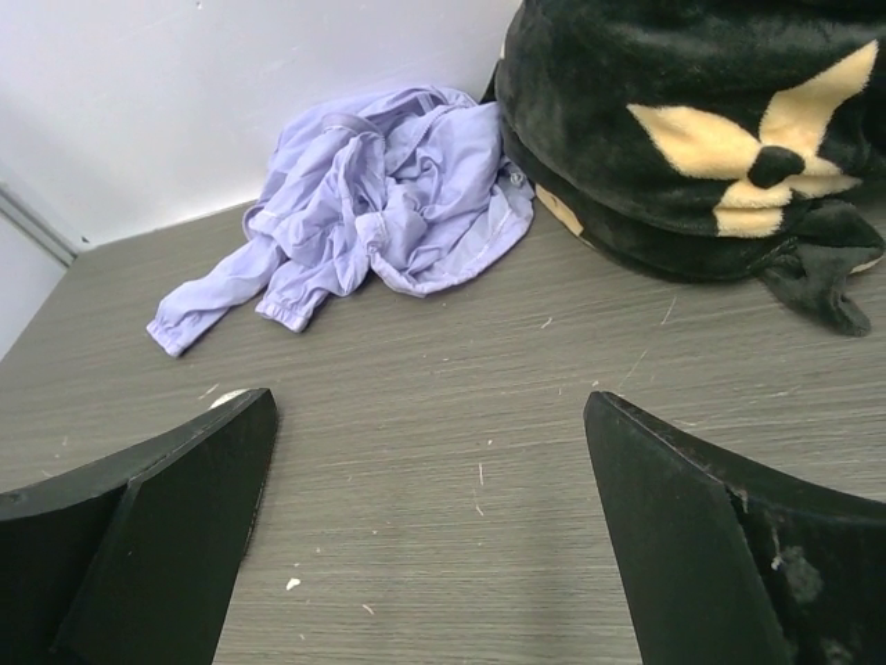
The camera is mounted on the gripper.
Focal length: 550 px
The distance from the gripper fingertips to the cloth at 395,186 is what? The gap from the gripper tips to the cloth at 395,186 is around 426 mm.
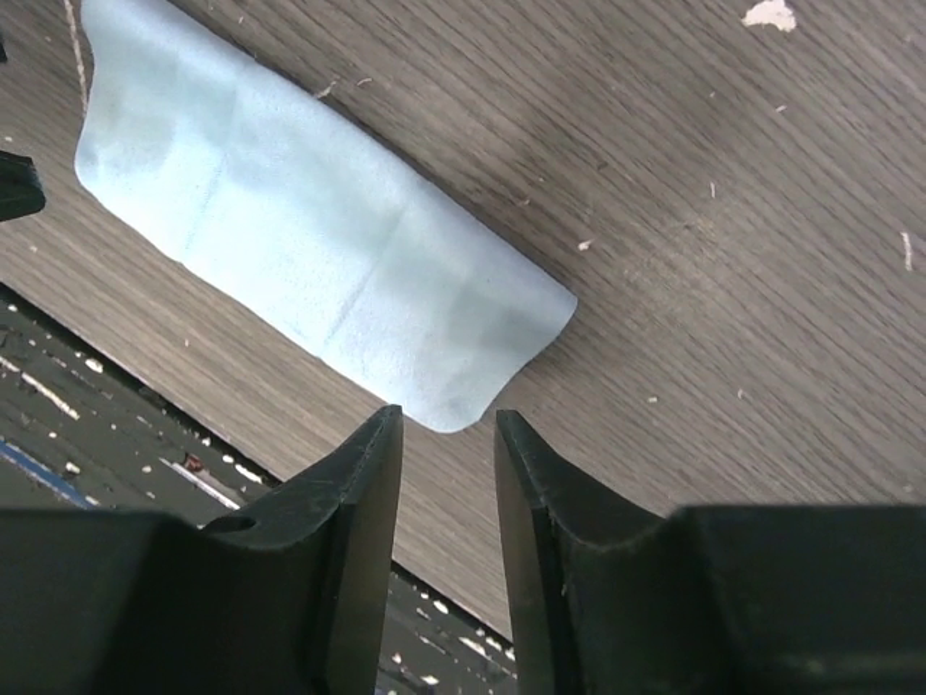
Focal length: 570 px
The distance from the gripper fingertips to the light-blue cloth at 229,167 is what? The gap from the gripper tips to the light-blue cloth at 229,167 is around 90 mm.
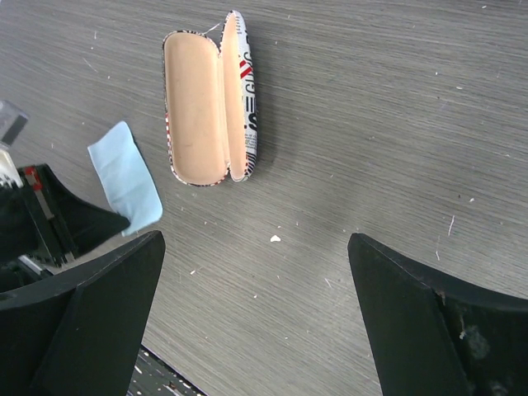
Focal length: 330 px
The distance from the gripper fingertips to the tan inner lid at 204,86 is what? The gap from the gripper tips to the tan inner lid at 204,86 is around 233 mm.
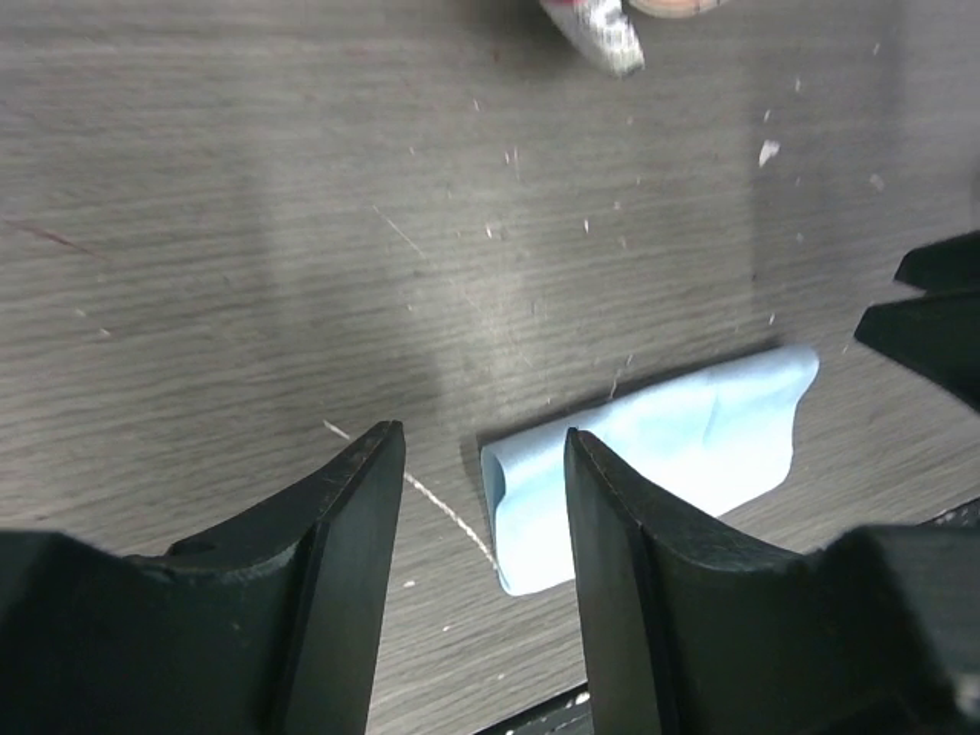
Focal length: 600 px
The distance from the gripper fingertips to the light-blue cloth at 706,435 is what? The gap from the gripper tips to the light-blue cloth at 706,435 is around 113 mm.
